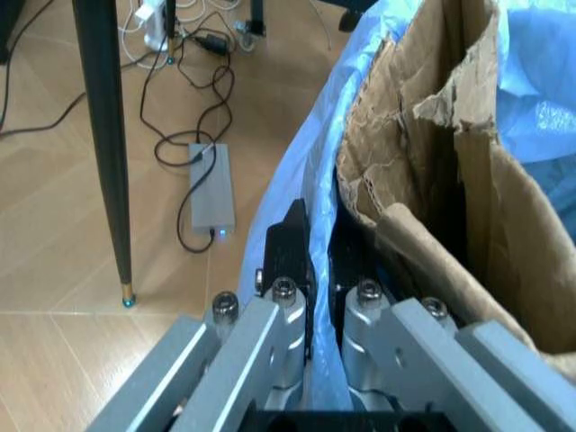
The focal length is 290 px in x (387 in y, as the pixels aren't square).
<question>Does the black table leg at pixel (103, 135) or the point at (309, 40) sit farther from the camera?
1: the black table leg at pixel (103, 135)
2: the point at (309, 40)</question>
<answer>2</answer>
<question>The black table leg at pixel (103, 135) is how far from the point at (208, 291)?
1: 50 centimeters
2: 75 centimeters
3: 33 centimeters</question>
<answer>1</answer>
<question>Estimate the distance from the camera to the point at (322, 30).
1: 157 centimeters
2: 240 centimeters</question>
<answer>1</answer>
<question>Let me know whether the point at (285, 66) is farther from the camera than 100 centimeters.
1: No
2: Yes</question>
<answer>2</answer>
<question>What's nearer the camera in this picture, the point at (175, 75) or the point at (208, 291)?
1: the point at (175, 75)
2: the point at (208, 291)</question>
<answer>2</answer>
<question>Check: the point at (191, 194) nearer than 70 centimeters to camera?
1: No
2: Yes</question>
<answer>1</answer>
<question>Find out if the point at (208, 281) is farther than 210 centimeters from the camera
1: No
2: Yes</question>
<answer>1</answer>
